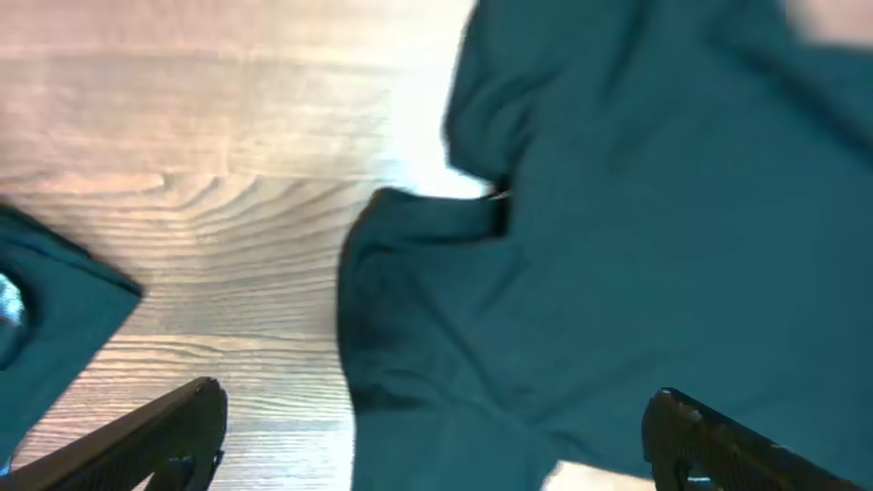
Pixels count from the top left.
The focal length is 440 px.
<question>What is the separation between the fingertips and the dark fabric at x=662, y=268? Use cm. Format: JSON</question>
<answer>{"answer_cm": 34.4}</answer>
